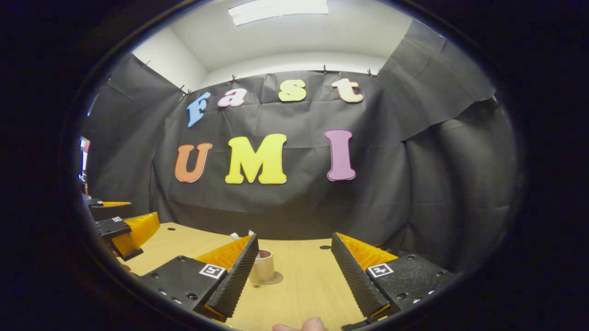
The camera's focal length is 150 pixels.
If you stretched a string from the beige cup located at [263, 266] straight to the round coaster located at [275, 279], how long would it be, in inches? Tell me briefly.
Somewhere around 3 in.
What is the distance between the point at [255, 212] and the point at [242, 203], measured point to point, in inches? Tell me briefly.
Looks like 4 in.
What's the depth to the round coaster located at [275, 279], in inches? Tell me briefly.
Looks like 12 in.
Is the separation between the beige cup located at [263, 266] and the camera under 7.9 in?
no
